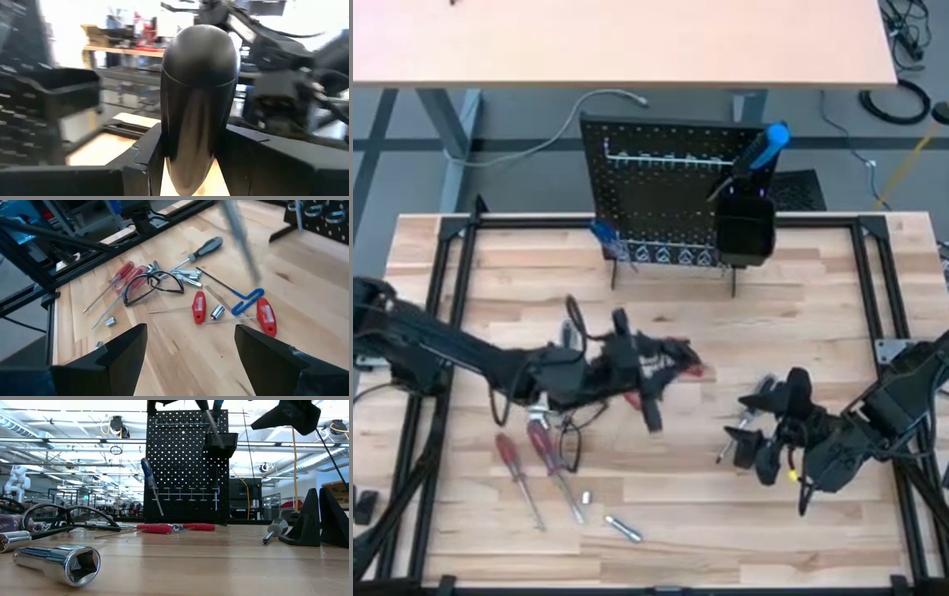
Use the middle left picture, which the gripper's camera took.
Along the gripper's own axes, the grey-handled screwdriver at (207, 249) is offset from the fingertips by 2.8 inches to the right, 0.7 inches up and 14.6 inches forward.
